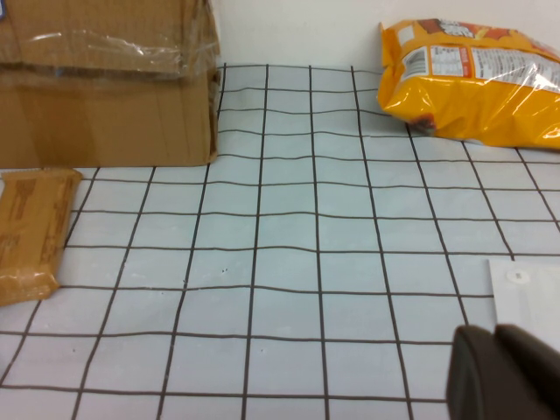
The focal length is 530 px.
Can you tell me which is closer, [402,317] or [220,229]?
[402,317]

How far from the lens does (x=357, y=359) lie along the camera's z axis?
340mm

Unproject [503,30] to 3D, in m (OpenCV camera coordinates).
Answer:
(0.229, -0.195, 0.545)

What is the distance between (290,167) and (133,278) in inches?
7.02

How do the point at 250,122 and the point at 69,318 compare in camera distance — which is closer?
the point at 69,318

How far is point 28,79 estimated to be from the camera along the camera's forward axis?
400 mm

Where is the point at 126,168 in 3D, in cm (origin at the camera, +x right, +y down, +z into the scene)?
(-13.6, -4.8, 47.7)

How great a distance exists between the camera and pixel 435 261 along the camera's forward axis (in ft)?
1.324

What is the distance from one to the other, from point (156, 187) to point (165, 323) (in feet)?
0.478

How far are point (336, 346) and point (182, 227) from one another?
0.519ft

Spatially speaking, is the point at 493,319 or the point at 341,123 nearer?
the point at 493,319

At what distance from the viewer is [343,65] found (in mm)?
620

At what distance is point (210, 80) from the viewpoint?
0.453m

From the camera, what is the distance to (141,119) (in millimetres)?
437

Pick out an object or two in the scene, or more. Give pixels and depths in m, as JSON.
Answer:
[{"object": "orange bag", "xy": [473, 70], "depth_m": 0.472}]

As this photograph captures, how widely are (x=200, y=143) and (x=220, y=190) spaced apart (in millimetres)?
45

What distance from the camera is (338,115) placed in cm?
55.0

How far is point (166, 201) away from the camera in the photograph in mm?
446
